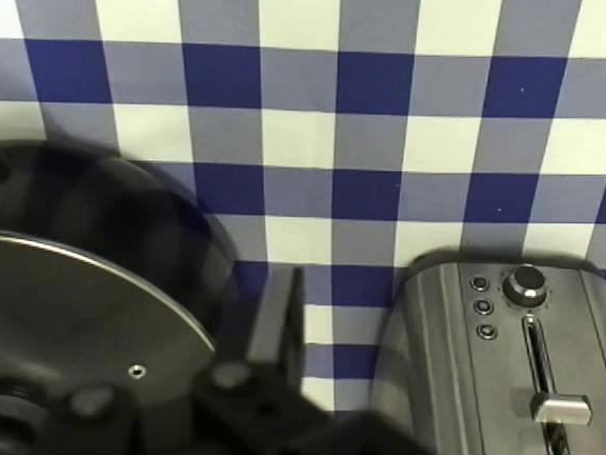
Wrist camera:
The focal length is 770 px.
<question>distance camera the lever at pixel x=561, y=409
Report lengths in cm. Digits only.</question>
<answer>39.6</answer>
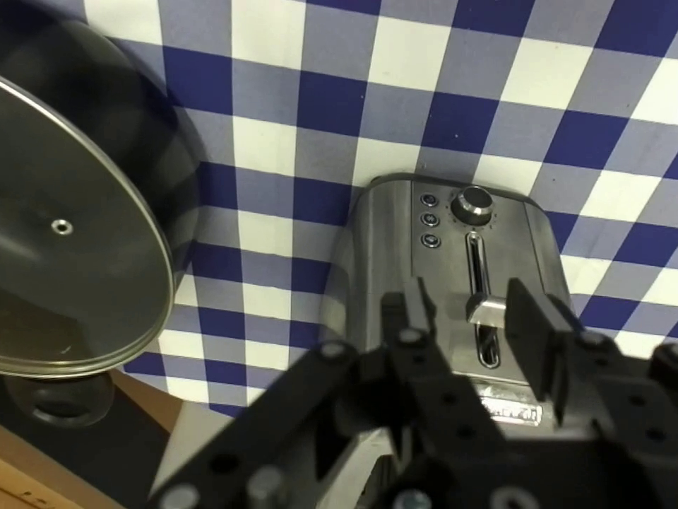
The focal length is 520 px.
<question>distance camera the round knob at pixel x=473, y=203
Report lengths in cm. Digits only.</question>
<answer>32.8</answer>
